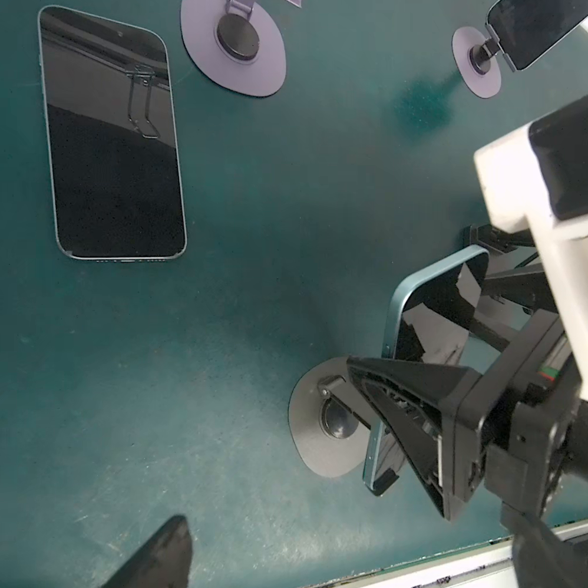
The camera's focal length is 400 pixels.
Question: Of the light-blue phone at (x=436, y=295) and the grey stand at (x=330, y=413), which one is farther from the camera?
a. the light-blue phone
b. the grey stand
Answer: b.

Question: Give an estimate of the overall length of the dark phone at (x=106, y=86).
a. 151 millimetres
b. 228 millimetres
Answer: a.

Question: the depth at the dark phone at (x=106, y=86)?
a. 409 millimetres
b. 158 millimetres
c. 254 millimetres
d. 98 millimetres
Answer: c.

